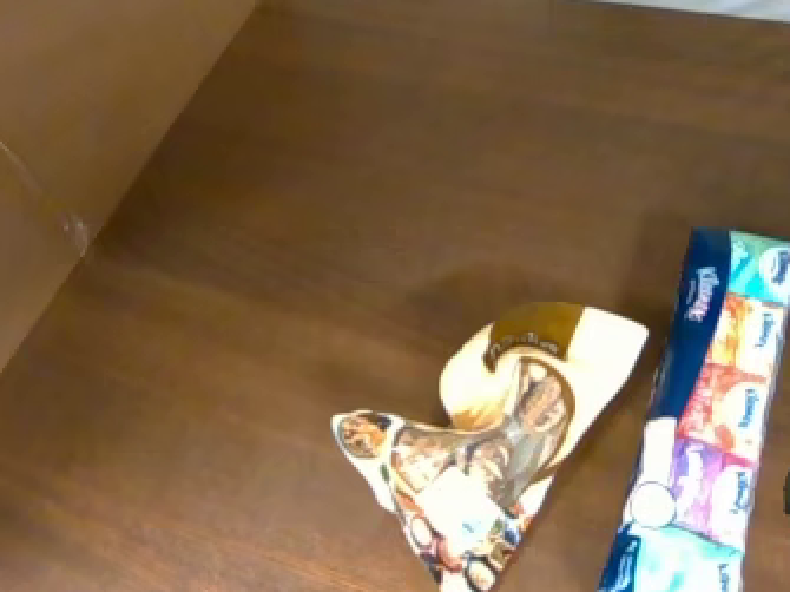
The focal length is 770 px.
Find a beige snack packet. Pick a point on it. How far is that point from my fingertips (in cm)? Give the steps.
Where the fingertips would meet: pixel (400, 471), depth ≈ 9.5 cm
Beige snack packet: pixel (534, 376), depth ≈ 51.8 cm
Forward = object depth - fingertip depth = 51.8 - 9.5 = 42.3 cm
Right of the fingertips ≈ 8.6 cm
Down from the fingertips ≈ 8.5 cm
Straight-line distance = √(forward² + right² + down²) = √(42.3² + 8.6² + 8.5²) = 44.0 cm
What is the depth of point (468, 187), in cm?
68.1
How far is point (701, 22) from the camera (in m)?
0.749
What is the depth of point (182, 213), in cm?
72.2
